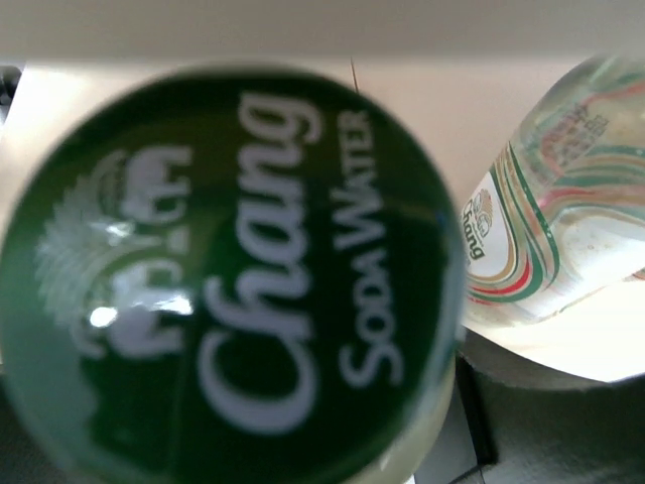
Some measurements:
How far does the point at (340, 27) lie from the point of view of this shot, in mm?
I'd estimate 288mm.

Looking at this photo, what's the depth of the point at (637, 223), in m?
It's about 0.116m away.

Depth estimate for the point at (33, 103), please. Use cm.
26.0cm from the camera.

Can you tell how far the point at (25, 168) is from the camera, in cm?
The camera is 23.4cm from the point at (25, 168).

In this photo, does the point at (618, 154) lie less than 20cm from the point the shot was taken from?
Yes

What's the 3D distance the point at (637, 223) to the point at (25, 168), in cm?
Estimated: 29.9cm.

